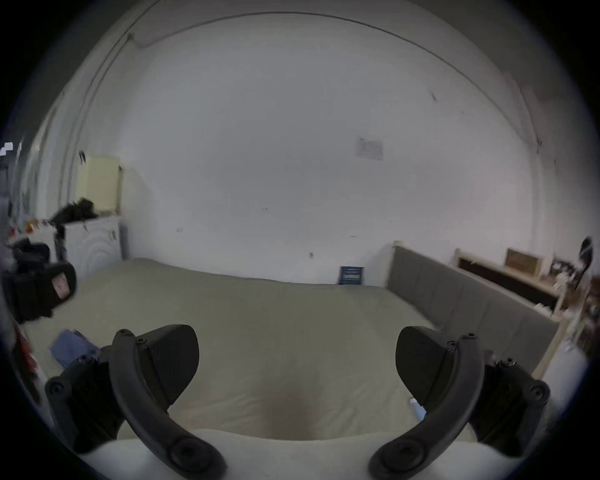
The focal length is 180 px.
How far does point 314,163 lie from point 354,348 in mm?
1051

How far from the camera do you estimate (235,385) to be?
0.35 m

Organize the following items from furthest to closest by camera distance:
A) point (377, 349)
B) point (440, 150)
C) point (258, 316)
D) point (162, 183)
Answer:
point (440, 150), point (162, 183), point (258, 316), point (377, 349)

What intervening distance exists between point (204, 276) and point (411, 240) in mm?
1540

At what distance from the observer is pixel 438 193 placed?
4.088 feet

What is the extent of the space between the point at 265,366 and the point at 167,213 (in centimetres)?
116.1

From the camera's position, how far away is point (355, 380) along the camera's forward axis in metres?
0.42

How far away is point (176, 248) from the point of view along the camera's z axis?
1.07m

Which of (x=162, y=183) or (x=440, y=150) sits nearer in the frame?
(x=162, y=183)

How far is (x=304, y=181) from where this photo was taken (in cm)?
110.3

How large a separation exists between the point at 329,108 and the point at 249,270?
4.129 feet

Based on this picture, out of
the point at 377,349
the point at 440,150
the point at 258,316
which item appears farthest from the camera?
the point at 440,150

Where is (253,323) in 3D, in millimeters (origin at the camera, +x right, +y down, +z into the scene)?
(-183, 329, 636)

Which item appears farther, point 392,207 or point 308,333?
point 392,207

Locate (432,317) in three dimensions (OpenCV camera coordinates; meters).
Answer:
(0.625, 0.365, 0.635)

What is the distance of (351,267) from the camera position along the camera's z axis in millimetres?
1257

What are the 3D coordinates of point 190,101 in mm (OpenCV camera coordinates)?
(-793, -1004, 851)

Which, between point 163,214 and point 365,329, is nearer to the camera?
point 365,329

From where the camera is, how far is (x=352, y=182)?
1.14 meters

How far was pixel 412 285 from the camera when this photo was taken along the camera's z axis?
86.9 centimetres

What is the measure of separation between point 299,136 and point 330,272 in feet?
3.17

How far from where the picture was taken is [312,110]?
100.1 centimetres

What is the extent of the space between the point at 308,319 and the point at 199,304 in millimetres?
485
